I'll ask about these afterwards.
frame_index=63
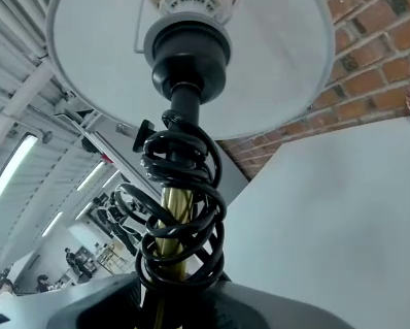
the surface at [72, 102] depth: 5 ft.
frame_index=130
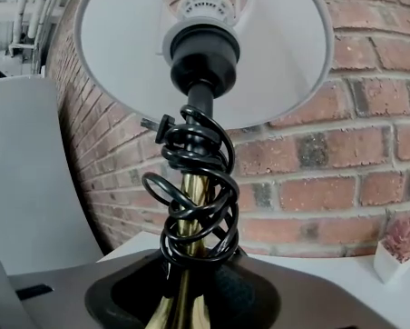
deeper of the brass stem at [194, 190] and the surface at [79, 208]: The surface at [79, 208].
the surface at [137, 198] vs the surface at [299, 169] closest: The surface at [299, 169].
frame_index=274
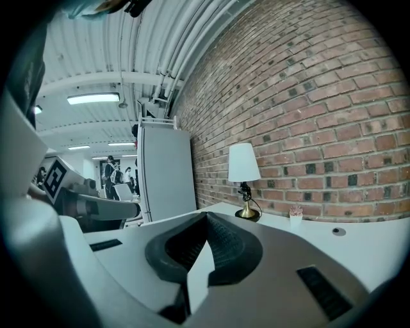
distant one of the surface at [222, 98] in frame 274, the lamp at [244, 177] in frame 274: The surface at [222, 98] in frame 274.
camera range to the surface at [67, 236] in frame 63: 9 ft.
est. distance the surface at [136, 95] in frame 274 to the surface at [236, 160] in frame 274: 9 ft.
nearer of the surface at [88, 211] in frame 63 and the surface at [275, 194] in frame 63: The surface at [275, 194] in frame 63.
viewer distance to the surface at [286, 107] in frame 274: 1 ft.
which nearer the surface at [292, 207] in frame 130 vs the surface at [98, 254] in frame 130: The surface at [292, 207] in frame 130.
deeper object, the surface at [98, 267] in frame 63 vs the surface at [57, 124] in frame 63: The surface at [98, 267] in frame 63.
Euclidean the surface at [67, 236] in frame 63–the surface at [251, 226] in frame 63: 15 ft.
